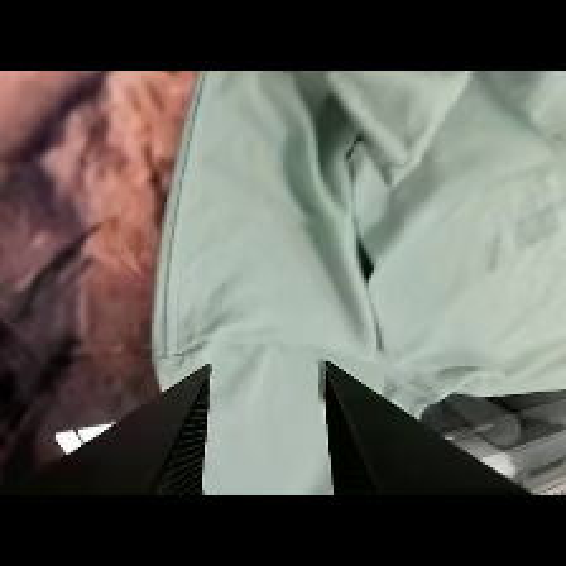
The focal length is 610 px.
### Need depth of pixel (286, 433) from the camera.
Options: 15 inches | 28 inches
15 inches

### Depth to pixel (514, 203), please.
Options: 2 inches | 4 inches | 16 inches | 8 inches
16 inches

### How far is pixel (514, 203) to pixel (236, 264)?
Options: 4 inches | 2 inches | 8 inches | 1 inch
8 inches

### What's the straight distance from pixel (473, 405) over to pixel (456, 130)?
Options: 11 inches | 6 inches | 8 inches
11 inches

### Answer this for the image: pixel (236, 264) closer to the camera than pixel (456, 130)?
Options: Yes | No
Yes

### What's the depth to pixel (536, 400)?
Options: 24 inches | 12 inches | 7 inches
24 inches

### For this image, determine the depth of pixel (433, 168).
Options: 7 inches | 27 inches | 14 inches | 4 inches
14 inches

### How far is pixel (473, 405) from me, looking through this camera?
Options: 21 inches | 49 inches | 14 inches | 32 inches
21 inches

